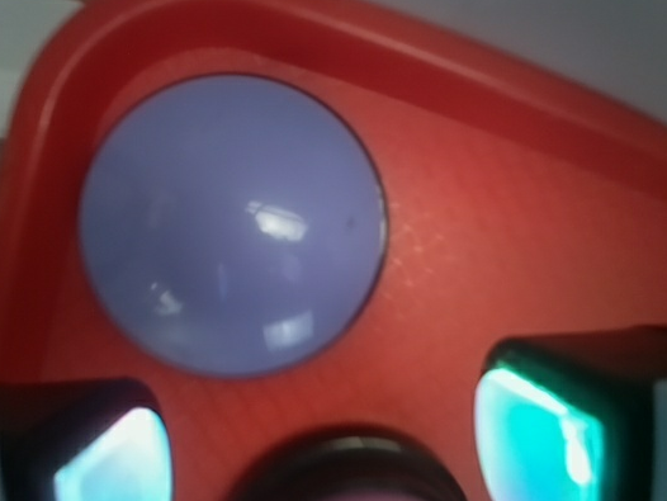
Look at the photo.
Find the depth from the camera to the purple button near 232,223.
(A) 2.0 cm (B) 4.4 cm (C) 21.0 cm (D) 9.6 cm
D
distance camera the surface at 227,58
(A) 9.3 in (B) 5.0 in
B
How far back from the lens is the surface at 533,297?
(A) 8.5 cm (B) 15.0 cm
B
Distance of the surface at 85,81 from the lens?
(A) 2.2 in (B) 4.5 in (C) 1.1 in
B
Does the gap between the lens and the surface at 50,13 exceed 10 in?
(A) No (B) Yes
A
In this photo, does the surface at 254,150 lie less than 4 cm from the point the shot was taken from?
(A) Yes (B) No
B
